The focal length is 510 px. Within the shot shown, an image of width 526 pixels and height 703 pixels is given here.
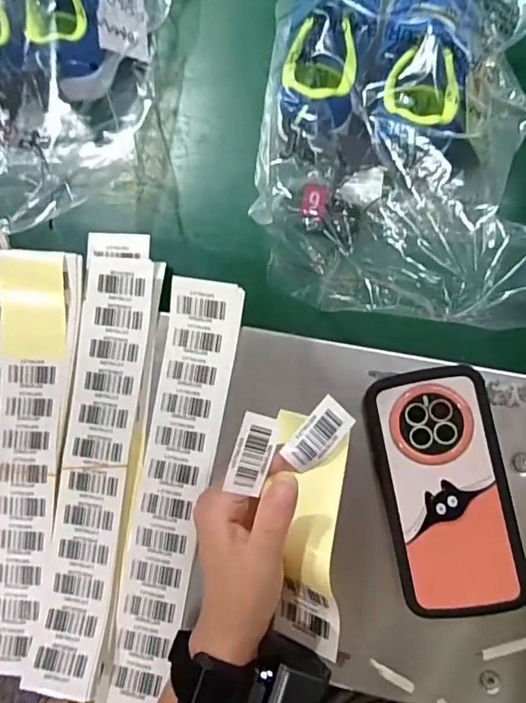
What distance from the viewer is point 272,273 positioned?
40.0 centimetres

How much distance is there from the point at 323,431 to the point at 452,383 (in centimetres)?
10.3

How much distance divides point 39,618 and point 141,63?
46.0cm

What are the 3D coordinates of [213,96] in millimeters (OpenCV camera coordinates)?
(-43, -220, 447)

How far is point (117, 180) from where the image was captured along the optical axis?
1.423 ft

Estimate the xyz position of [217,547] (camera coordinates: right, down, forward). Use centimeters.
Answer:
(-2.8, 11.7, 30.6)

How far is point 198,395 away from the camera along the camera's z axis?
0.392 metres

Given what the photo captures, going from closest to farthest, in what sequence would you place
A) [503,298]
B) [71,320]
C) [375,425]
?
[503,298], [375,425], [71,320]

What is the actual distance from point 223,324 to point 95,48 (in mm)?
244

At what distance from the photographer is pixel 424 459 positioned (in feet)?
1.167

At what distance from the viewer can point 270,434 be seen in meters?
0.317

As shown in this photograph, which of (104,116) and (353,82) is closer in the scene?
(353,82)

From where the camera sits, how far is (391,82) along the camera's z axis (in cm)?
36.1

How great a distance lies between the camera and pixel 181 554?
1.248 ft

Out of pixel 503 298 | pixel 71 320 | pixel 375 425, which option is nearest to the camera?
pixel 503 298

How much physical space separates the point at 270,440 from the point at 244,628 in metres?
0.112

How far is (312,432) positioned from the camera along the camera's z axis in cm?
32.6

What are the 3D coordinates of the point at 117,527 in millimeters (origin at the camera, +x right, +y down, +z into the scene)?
(-110, 132, 384)

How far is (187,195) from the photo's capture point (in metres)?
0.441

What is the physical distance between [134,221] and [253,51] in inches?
7.11

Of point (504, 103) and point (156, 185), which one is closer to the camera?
point (504, 103)

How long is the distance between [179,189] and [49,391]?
0.199 m

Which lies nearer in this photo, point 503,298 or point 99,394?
point 503,298
